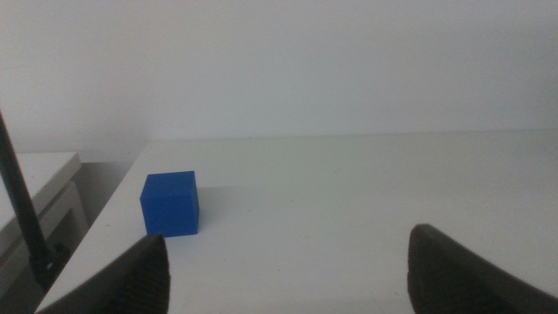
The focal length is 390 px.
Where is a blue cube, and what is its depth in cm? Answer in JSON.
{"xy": [169, 194], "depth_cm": 39.7}
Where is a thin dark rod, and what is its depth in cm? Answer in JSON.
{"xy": [16, 187], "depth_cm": 41.2}
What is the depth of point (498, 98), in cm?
62.7
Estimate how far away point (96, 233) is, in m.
0.44
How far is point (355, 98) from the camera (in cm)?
62.7
